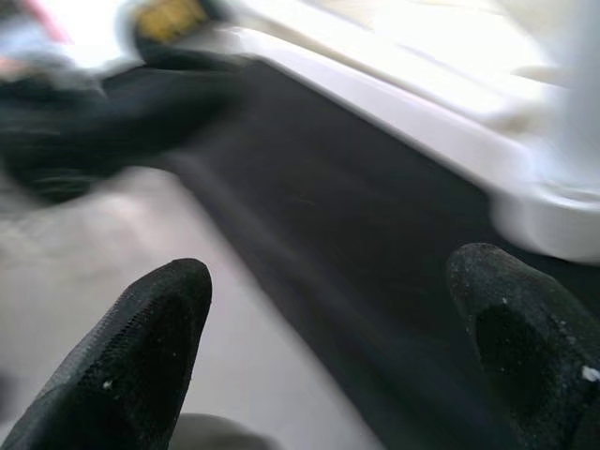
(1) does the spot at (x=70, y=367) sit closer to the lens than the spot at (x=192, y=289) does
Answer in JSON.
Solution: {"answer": true}
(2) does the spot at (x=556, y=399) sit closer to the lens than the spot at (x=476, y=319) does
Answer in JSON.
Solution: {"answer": true}
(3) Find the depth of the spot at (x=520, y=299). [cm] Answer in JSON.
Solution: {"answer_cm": 6.8}
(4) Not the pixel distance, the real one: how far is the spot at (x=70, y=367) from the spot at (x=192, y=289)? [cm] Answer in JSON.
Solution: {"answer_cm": 2.7}
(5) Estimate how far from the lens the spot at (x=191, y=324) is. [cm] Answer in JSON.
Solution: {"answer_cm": 8.1}
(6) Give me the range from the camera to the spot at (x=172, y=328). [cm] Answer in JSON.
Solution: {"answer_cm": 7.3}
